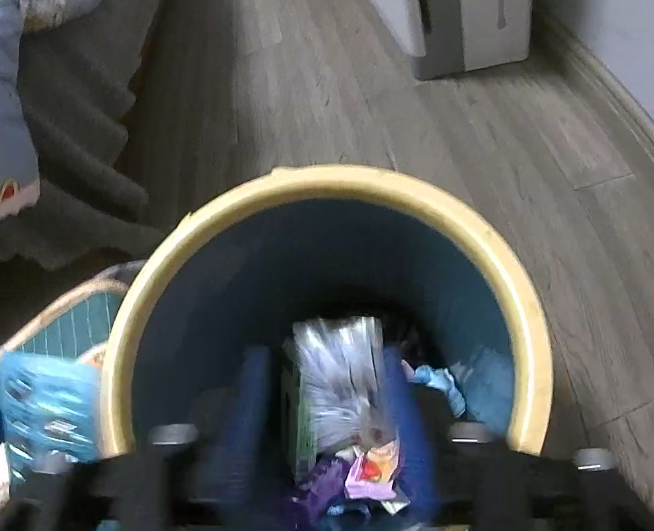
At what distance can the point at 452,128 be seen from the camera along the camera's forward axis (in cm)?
60.0

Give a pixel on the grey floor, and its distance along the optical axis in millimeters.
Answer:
(463, 134), 587 millimeters

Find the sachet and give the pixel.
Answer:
(339, 389)

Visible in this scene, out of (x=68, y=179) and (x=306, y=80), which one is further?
(x=306, y=80)

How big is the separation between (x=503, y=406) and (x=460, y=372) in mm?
135

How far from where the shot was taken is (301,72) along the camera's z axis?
75.8 centimetres

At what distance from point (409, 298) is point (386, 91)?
0.465 meters

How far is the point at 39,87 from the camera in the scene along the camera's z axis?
0.408 m

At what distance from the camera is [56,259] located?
477 mm

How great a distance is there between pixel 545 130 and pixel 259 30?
0.714 metres

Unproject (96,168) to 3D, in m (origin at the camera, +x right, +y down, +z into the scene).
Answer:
(-0.303, -0.127, 0.473)

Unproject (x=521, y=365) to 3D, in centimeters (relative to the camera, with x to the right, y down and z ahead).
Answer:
(9.4, 4.9, 18.2)

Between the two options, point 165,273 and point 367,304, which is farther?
point 367,304

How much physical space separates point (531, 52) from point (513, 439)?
74.8 cm

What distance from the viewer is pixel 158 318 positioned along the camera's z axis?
0.858 ft

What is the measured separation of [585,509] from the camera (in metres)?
0.055

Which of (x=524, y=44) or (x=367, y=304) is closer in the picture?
(x=367, y=304)

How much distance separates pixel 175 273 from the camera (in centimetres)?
26.5

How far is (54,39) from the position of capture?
0.440 metres
